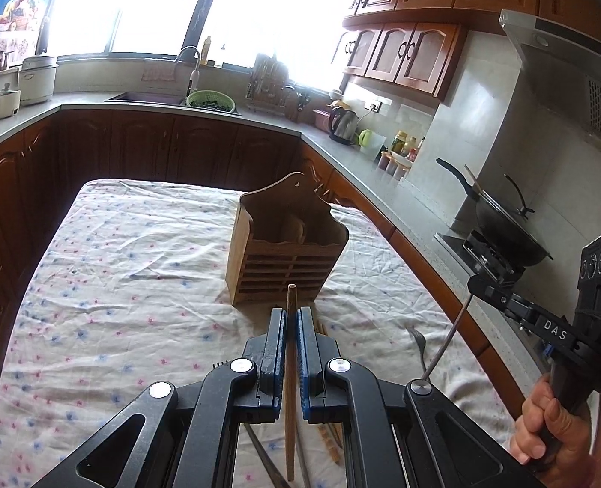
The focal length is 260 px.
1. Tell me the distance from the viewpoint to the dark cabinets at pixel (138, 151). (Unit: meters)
1.142 meters.
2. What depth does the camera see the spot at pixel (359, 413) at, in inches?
I'd estimate 2.1 inches.
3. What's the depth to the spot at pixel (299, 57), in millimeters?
That's 1716 millimeters.
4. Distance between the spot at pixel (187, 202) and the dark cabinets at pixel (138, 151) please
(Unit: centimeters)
It comes to 95.7 centimeters.
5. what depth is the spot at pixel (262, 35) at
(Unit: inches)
Roughly 60.1 inches.
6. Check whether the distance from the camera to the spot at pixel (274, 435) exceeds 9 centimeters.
Yes
